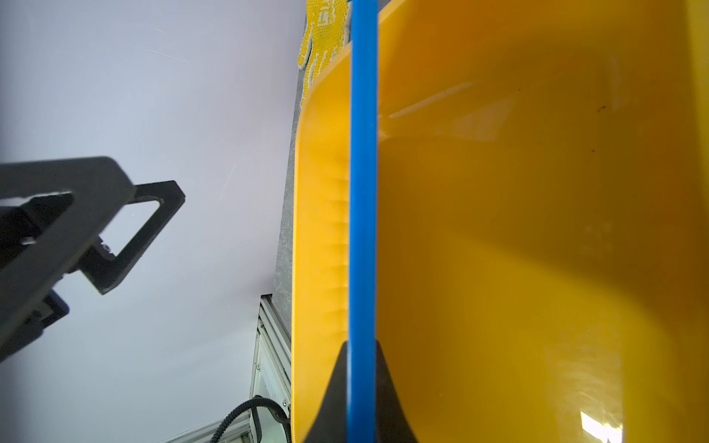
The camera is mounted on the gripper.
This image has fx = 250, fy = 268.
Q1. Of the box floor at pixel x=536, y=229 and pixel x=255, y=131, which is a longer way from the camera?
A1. Pixel x=255, y=131

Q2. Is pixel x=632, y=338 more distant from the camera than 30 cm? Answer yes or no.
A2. No

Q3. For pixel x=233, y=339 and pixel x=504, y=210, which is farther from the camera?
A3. Pixel x=233, y=339

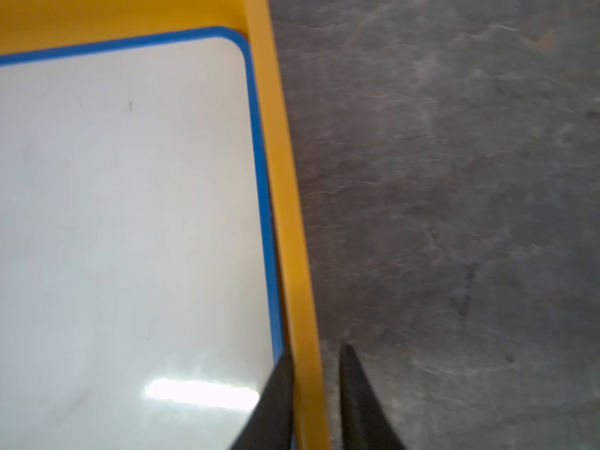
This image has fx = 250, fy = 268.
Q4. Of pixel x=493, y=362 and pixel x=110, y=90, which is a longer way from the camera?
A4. Pixel x=110, y=90

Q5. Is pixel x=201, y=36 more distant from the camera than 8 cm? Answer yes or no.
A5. Yes

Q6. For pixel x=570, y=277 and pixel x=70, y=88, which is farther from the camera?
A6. Pixel x=70, y=88

